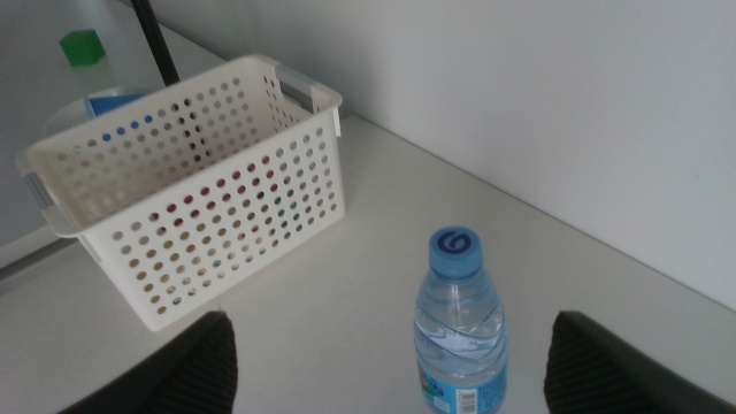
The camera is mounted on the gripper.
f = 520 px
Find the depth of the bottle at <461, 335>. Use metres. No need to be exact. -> 0.33 metres
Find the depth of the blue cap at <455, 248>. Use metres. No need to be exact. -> 0.30 metres
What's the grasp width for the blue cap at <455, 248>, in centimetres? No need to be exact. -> 3 centimetres
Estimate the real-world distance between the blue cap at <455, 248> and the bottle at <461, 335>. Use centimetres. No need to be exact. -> 6 centimetres
